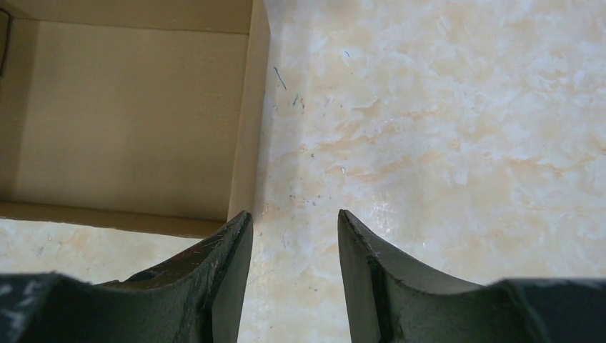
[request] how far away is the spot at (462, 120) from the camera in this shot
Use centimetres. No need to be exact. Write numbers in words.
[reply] twenty-eight centimetres
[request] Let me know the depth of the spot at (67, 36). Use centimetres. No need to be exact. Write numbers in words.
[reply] thirty centimetres
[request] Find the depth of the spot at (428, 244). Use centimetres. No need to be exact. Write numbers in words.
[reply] twenty-seven centimetres
